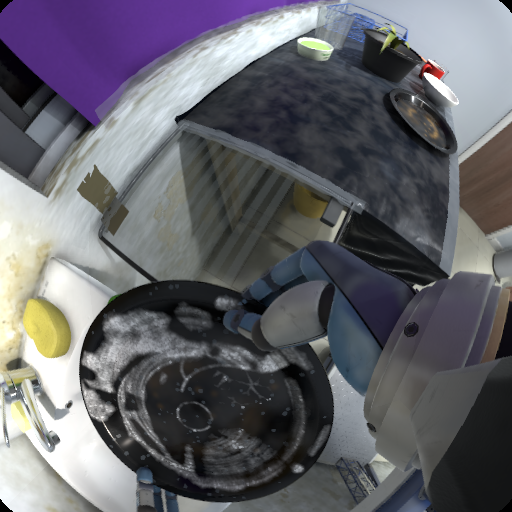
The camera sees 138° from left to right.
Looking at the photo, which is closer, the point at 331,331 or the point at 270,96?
the point at 331,331

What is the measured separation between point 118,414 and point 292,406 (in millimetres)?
174

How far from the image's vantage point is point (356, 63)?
0.412m

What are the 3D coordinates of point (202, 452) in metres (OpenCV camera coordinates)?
(-0.051, 0.187, 0.137)

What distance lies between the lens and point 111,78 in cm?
16.3

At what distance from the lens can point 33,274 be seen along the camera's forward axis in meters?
0.191

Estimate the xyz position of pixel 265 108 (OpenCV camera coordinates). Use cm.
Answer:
(1.8, -28.7, 34.5)

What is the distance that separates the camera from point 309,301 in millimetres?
78

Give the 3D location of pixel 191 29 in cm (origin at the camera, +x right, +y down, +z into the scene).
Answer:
(-10.5, -36.8, 19.1)

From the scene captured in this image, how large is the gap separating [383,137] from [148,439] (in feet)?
1.993

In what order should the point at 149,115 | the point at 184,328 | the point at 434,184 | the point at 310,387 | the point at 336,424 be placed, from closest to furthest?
the point at 310,387
the point at 184,328
the point at 149,115
the point at 434,184
the point at 336,424

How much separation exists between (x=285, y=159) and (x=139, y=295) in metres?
0.290

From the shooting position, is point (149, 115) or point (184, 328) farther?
point (149, 115)

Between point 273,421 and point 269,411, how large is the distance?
0.039 ft

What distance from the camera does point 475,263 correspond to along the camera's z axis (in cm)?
106.9

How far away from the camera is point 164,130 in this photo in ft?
1.045

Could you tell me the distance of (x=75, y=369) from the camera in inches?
7.94

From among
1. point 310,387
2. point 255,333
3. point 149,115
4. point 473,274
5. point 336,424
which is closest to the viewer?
point 473,274

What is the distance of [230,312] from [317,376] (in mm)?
81

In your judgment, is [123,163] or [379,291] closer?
[379,291]

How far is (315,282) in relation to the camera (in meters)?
0.084

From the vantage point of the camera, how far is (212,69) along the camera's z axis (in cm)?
30.4

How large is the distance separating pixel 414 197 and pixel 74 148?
0.565 m
